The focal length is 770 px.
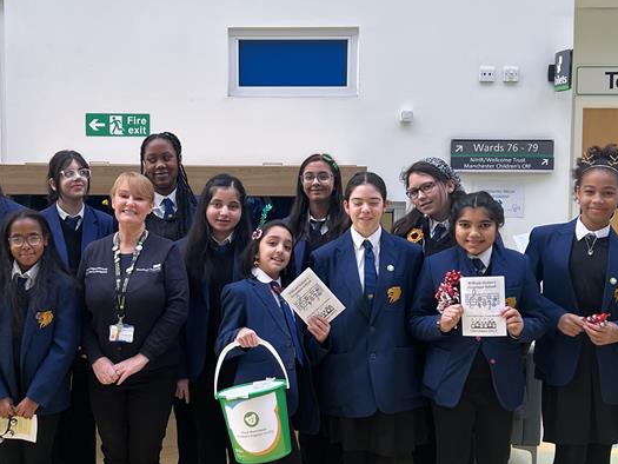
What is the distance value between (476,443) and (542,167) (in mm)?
2796

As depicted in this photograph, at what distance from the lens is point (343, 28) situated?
5595 mm

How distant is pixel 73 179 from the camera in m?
3.78

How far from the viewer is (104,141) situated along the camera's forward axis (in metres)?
5.47

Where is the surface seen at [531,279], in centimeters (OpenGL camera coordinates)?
(94, -20, -336)

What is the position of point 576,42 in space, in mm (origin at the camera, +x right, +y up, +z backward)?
(2193, 1562, -6574)

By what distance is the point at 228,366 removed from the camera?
10.6 feet

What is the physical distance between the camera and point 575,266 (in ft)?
11.3

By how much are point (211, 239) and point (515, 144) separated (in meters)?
2.90

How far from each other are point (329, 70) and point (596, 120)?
8.16 feet

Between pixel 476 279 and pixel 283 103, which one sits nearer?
pixel 476 279

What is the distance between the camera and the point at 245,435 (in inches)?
119

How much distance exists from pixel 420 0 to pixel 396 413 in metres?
3.39

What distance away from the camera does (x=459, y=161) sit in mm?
5664

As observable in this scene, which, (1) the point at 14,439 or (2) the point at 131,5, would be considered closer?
(1) the point at 14,439

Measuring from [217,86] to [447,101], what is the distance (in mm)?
1675

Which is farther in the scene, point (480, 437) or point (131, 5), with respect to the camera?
point (131, 5)

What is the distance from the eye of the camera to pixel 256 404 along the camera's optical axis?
9.84 feet

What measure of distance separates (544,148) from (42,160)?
364 centimetres

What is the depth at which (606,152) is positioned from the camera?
139 inches

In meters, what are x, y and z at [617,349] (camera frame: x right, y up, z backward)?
(1.31, -0.50, -3.41)
